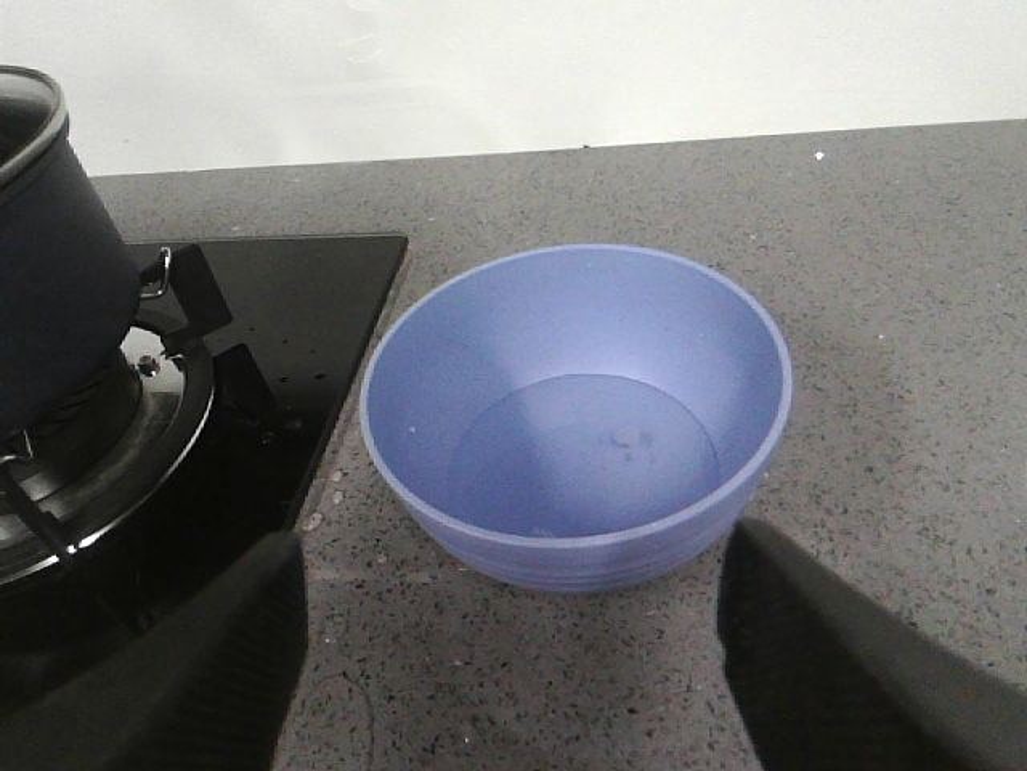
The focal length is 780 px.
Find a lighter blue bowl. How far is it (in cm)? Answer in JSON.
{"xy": [575, 408], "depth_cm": 34.1}
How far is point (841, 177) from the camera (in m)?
0.474
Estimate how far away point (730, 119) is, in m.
0.533
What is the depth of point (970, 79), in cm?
49.8
